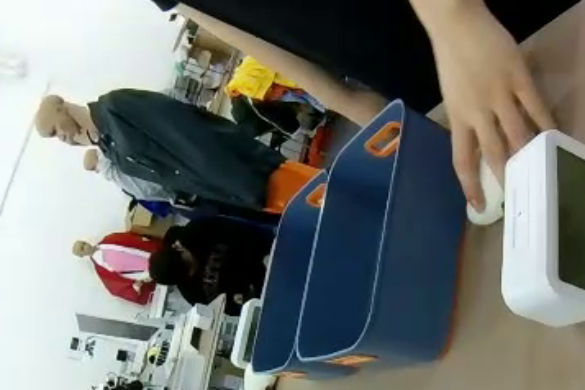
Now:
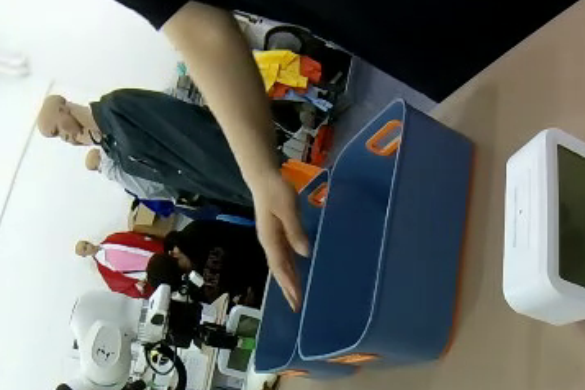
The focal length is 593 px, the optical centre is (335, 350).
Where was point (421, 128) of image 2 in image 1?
[420, 130]
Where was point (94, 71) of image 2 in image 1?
[89, 71]
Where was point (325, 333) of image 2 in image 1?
[323, 334]
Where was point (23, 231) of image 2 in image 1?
[21, 231]
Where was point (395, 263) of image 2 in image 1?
[393, 264]
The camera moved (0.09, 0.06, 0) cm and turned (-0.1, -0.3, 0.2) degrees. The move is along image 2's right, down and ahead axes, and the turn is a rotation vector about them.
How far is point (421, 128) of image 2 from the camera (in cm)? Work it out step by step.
Same point in image 1: (420, 130)
Lens distortion: too large to triangulate
Depth ~ 57.2 cm
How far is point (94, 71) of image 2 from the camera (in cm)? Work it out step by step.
Same point in image 1: (89, 71)
Lens distortion: too large to triangulate
Depth ~ 497.2 cm
